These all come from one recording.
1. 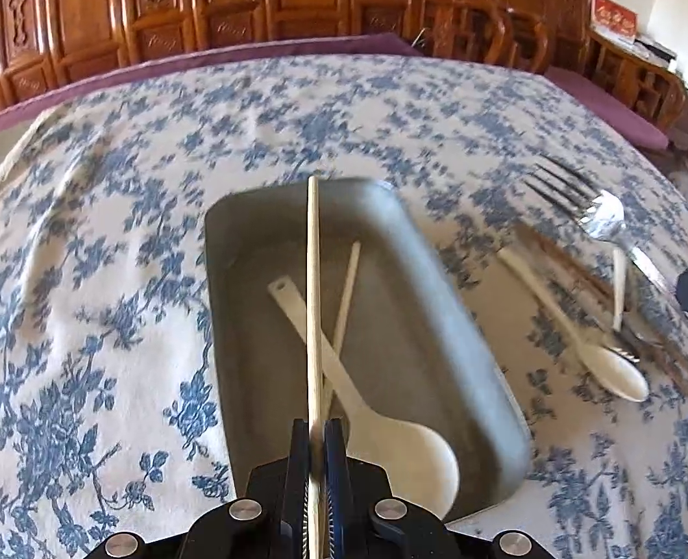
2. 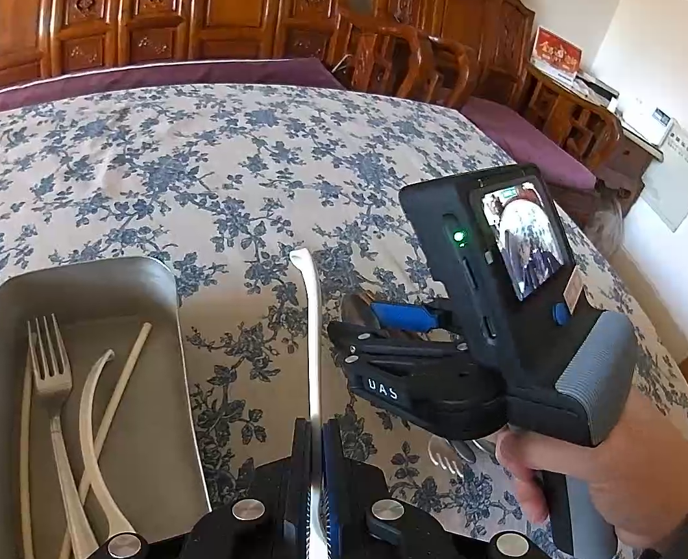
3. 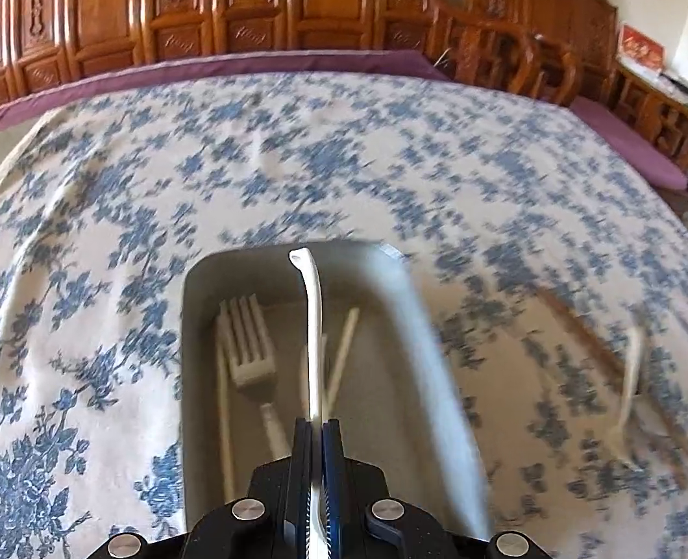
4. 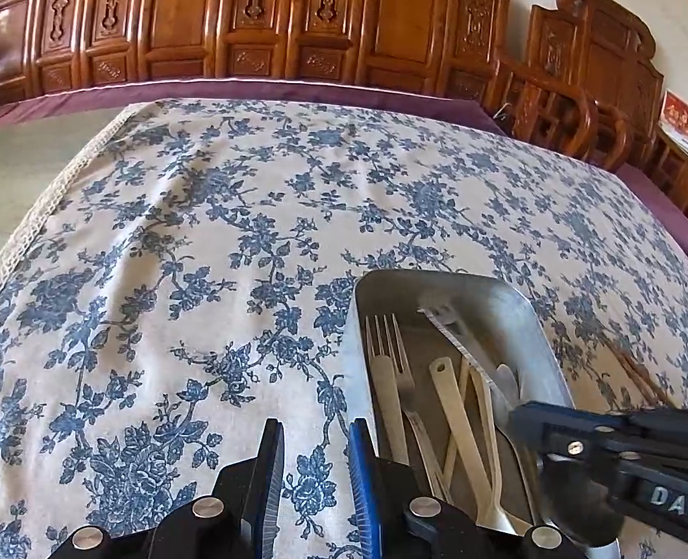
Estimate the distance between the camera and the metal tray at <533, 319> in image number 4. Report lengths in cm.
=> Around 24 cm
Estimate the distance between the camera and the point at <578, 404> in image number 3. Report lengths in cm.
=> Around 24 cm
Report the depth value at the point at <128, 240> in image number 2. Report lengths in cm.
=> Around 30 cm
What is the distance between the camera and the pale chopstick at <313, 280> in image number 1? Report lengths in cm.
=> Around 17 cm
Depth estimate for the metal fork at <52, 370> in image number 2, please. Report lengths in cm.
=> Around 19 cm
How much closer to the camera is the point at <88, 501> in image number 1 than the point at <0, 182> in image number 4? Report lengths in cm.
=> 22 cm
